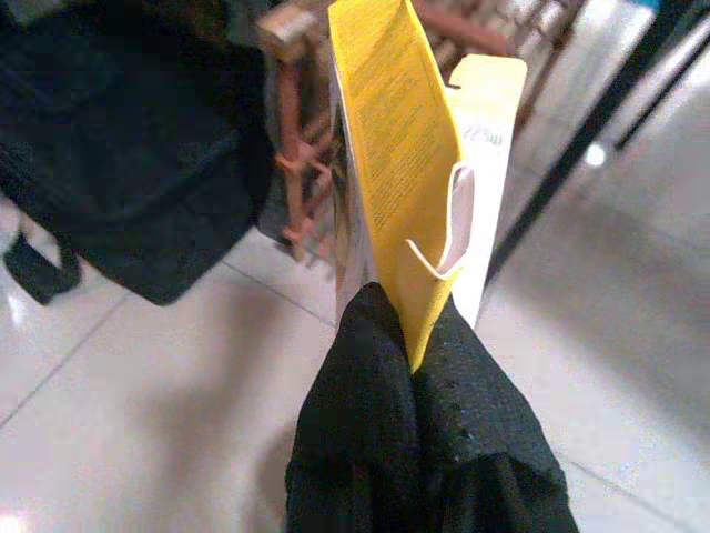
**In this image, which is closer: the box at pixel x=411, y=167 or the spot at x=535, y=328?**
The box at pixel x=411, y=167.

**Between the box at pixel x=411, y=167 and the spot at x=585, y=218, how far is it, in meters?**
0.912 meters.

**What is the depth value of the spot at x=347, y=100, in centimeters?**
13.2 centimeters.

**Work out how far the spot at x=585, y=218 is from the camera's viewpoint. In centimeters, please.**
88.8 centimeters.

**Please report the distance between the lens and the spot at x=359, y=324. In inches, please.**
2.8 inches.

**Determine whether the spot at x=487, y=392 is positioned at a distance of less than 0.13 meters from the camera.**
Yes.

